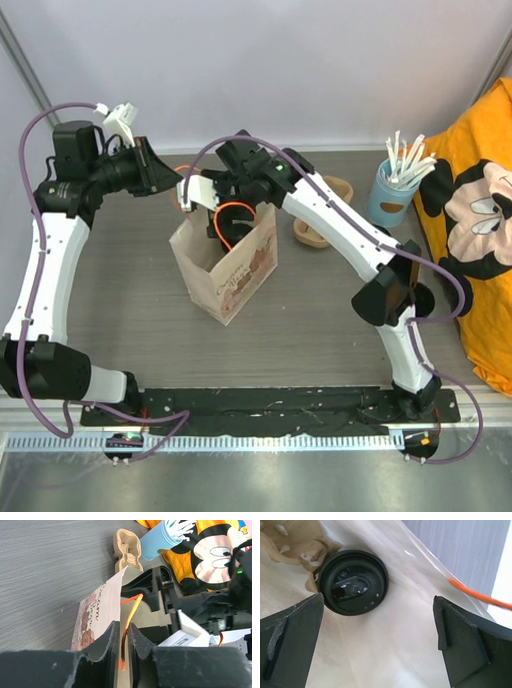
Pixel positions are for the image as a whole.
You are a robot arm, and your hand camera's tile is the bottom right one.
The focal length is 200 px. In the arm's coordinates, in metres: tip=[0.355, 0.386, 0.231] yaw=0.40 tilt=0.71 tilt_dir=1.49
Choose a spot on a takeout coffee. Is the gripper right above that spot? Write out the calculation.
Takeout coffee: at (352, 582)
Where the gripper would land: (350, 571)
Error right in the image ≈ 0.002 m
Error up in the image ≈ -0.013 m
Image right, in the arm's axes = (cos(yaw), sin(yaw)) = (cos(0.40), sin(0.40)) = (0.921, 0.389)
Image up, in the arm's axes = (-sin(yaw), cos(yaw)) = (-0.389, 0.921)
Move = error right * image right + error up * image up = 0.002 * (0.921, 0.389) + (-0.013) * (-0.389, 0.921) = (0.007, -0.011) m
Target = tip + move = (0.355, 0.386) + (0.007, -0.011) = (0.362, 0.375) m
Length of the move = sqrt(0.007^2 + (-0.011)^2) = 0.013 m
Lined up (within 0.02 m)? 0.013 < 0.02, so yes
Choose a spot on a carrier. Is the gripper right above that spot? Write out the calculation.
Carrier: at (275, 521)
Where the gripper would land: (350, 571)
Error right in the image ≈ -0.084 m
Error up in the image ≈ 0.060 m
Image right, in the arm's axes = (cos(yaw), sin(yaw)) = (cos(0.40), sin(0.40)) = (0.921, 0.389)
Image up, in the arm's axes = (-sin(yaw), cos(yaw)) = (-0.389, 0.921)
Move = error right * image right + error up * image up = -0.084 * (0.921, 0.389) + 0.060 * (-0.389, 0.921) = (-0.101, 0.023) m
Target = tip + move = (0.355, 0.386) + (-0.101, 0.023) = (0.254, 0.409) m
Length of the move = sqrt((-0.101)^2 + 0.023^2) = 0.104 m
Lined up (within 0.02 m)? 0.104 >= 0.02, so no
